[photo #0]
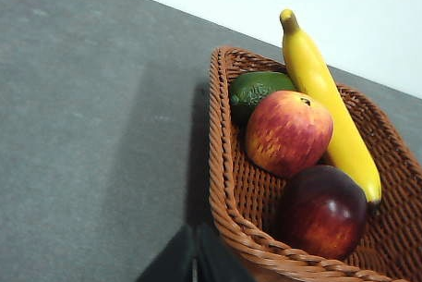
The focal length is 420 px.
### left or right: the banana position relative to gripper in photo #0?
right

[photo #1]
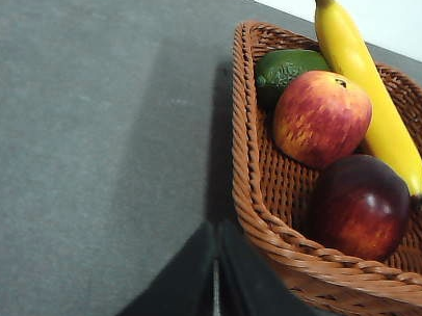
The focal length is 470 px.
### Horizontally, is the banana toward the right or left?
right

